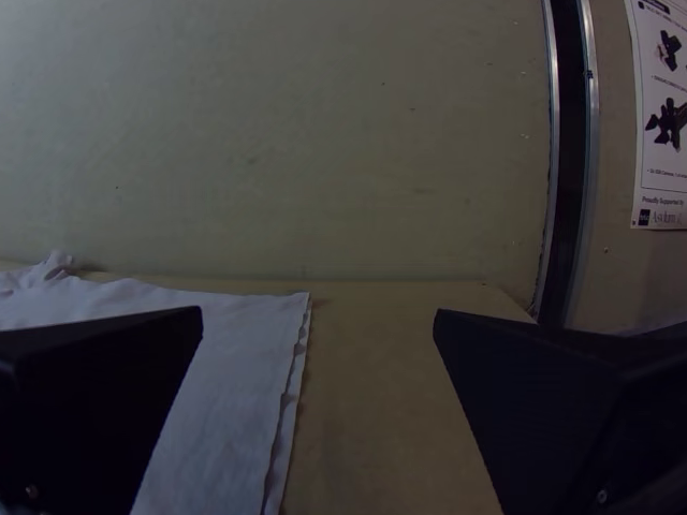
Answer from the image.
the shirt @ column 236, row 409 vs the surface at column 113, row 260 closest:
shirt @ column 236, row 409
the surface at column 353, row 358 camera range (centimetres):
36.3
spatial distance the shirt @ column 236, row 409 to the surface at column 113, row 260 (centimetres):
45.7
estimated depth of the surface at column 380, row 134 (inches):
20.8
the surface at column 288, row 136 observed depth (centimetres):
52.6
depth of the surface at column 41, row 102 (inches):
19.0
